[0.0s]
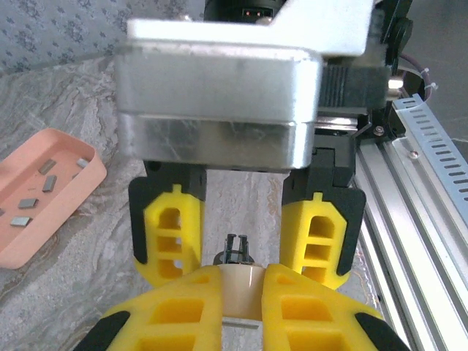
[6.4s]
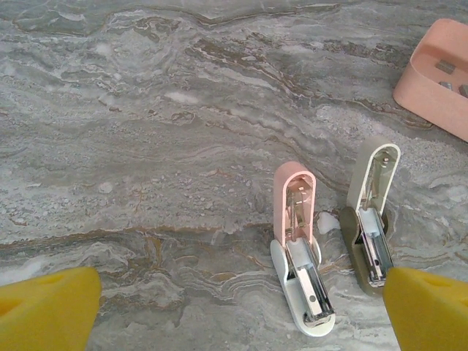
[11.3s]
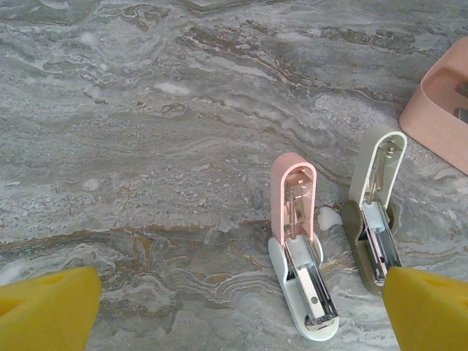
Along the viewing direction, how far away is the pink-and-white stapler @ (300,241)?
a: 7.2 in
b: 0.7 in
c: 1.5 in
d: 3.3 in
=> a
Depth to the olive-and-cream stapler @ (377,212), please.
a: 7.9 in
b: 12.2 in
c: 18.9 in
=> a
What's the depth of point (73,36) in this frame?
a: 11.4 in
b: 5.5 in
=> a
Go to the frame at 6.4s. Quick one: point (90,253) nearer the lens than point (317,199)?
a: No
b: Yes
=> b
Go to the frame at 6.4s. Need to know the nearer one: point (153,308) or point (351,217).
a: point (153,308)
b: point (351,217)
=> a
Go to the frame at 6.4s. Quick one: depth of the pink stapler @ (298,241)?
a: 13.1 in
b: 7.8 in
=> b
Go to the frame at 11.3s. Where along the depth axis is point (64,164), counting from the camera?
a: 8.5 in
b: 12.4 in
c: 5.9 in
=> a
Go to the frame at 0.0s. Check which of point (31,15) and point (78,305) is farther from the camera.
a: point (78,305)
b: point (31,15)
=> b
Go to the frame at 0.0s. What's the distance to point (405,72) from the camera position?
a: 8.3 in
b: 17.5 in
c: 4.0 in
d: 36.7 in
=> b
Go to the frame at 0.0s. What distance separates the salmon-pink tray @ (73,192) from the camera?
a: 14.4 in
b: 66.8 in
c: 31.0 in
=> a
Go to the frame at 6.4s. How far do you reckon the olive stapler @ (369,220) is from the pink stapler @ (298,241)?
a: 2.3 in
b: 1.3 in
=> a
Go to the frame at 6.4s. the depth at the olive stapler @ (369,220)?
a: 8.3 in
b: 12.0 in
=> a
